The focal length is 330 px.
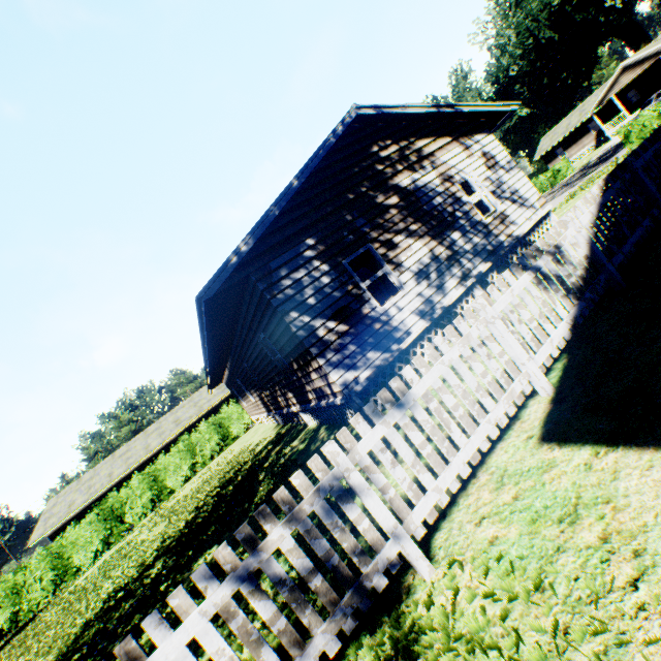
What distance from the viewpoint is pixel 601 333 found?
14.0 feet

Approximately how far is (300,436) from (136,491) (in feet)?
61.2

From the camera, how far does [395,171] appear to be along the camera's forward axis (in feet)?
31.3

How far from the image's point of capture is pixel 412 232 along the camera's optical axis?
9.15 metres

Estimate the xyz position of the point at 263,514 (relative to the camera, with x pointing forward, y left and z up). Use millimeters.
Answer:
(2689, 542, -1500)

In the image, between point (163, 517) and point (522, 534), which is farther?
point (163, 517)

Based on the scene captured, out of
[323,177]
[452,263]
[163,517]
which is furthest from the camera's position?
[163,517]

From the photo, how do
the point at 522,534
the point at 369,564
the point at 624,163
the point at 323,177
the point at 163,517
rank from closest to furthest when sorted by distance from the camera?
1. the point at 522,534
2. the point at 369,564
3. the point at 624,163
4. the point at 323,177
5. the point at 163,517

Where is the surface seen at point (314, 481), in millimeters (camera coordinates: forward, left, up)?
(6797, 329, -3112)

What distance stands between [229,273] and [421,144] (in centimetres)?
760

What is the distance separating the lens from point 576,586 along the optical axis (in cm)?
205

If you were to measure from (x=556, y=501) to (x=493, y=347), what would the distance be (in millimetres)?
1711

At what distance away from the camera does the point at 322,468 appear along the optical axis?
293cm

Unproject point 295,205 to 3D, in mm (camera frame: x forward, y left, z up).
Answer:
(8148, 853, 3094)

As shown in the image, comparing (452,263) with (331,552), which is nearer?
(331,552)

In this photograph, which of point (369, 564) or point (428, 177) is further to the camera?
point (428, 177)

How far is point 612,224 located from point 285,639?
7017 mm

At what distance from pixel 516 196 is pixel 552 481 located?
35.8 ft

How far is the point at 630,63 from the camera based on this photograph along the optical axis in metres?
38.8

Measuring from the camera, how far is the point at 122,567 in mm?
12625

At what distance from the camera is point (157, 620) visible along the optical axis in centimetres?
231

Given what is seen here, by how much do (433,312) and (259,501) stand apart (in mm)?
6573

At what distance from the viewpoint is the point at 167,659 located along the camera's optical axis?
2242 millimetres
